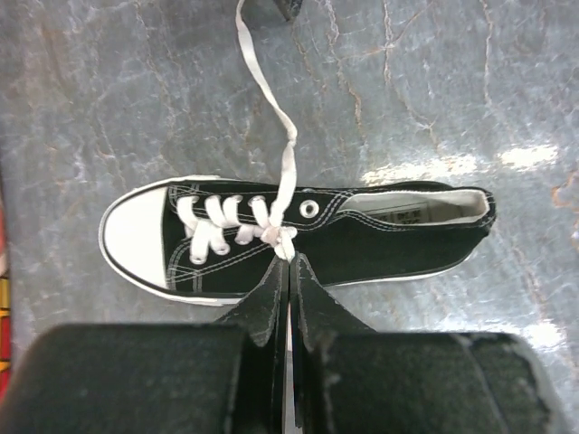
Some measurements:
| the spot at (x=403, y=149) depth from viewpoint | 259 mm |
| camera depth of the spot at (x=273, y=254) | 231 mm |
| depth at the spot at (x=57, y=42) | 316 mm |
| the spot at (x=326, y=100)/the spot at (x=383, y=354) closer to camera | the spot at (x=383, y=354) |
